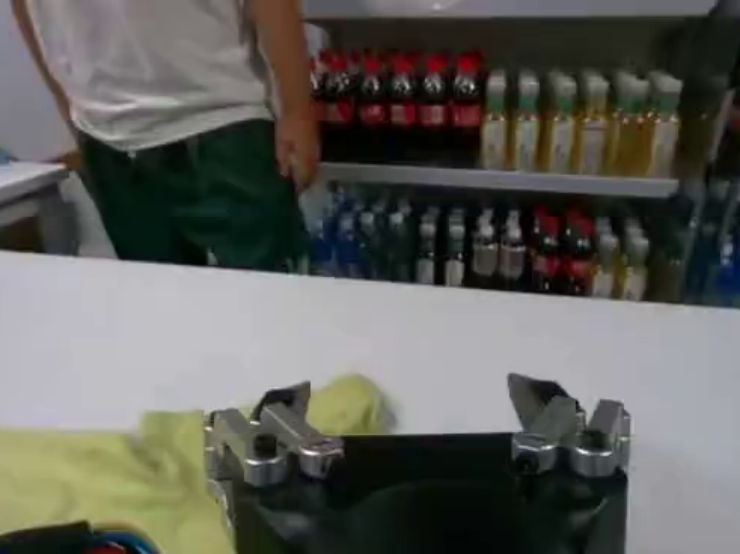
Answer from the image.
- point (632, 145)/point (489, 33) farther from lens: Point (489, 33).
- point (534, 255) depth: 1.186 metres.
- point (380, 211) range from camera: 1.304 metres.
